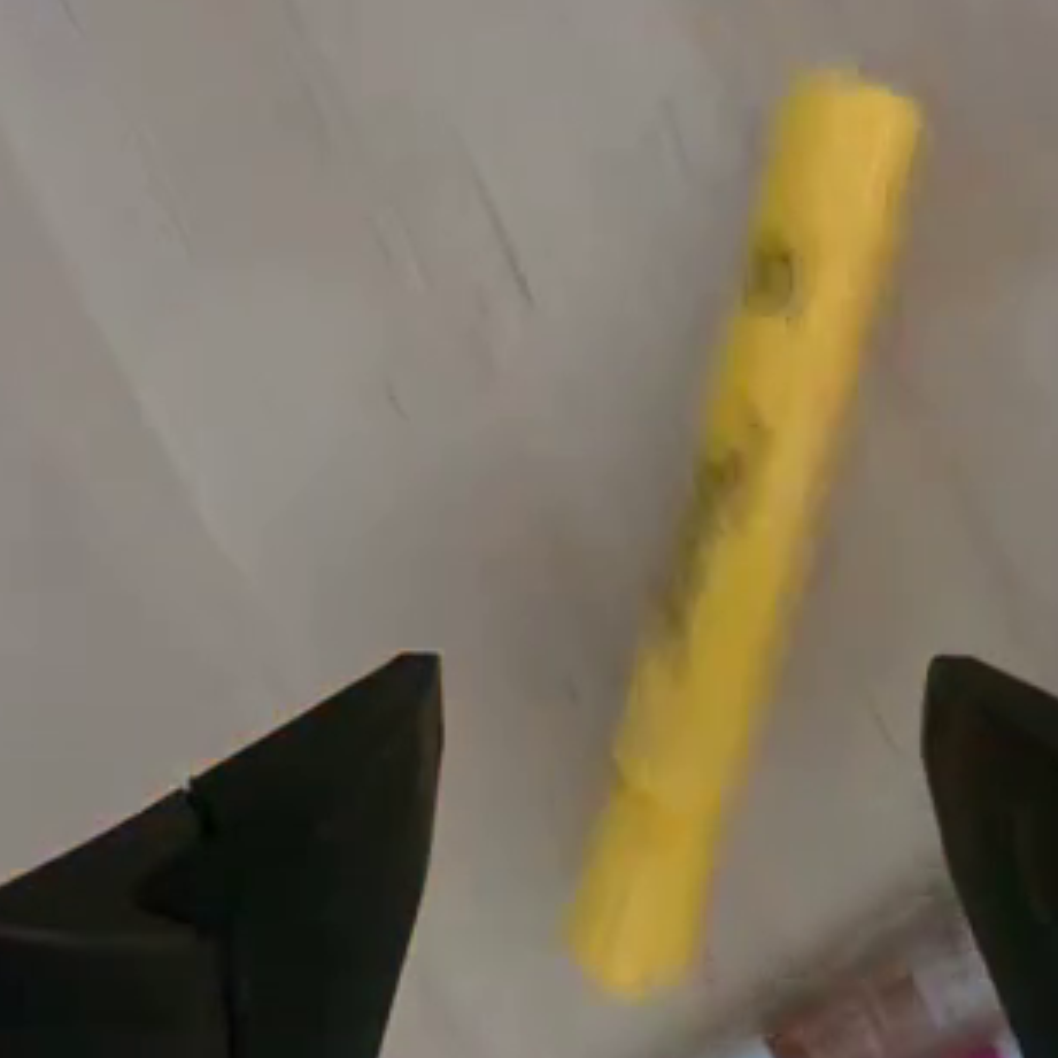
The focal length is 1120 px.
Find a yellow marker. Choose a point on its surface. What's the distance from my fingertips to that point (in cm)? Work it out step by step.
Where the fingertips would meet: at (696, 702), depth ≈ 11.0 cm
Yellow marker: at (846, 129), depth ≈ 13.1 cm
Forward = object depth − fingertip depth = 13.1 − 11.0 = 2.1 cm
Right of the fingertips ≈ 2.0 cm
Down from the fingertips ≈ -6.4 cm
Distance = √(forward² + right² + down²) = √(2.1² + 2.0² + (-6.4)²) = 7.0 cm
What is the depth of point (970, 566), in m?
0.15
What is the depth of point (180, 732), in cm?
16.4
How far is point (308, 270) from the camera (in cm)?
15.6
